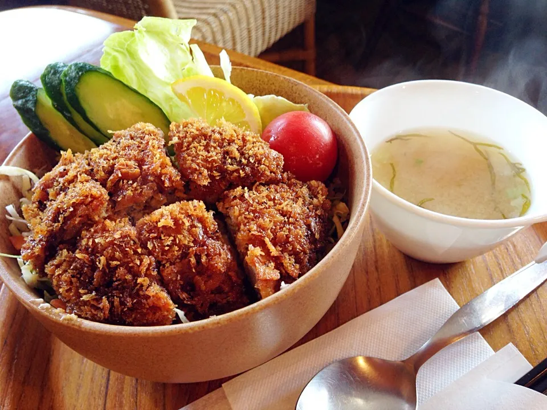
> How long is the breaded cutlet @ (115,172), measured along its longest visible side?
2.5 in
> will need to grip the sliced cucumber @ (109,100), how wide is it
1.0 in
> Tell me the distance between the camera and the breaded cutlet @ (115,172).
9.9 in
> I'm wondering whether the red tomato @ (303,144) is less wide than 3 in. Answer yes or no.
yes
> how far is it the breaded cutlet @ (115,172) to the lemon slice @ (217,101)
2.6 in
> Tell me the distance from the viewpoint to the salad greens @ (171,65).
12.7 in
